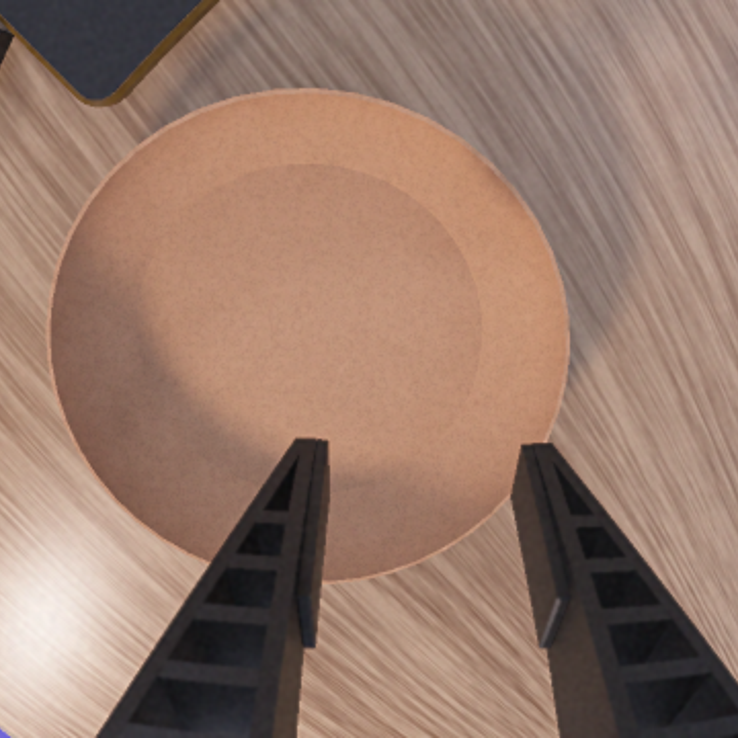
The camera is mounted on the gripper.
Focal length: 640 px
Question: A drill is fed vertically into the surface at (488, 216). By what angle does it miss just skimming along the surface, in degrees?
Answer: 45

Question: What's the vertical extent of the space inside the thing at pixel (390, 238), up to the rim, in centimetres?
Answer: 2.4

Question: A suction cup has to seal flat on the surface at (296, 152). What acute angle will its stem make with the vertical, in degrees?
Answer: 31

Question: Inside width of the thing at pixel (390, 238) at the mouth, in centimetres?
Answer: 14.3

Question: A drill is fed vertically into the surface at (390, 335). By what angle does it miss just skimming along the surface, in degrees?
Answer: 90

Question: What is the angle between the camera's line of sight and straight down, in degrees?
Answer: 22

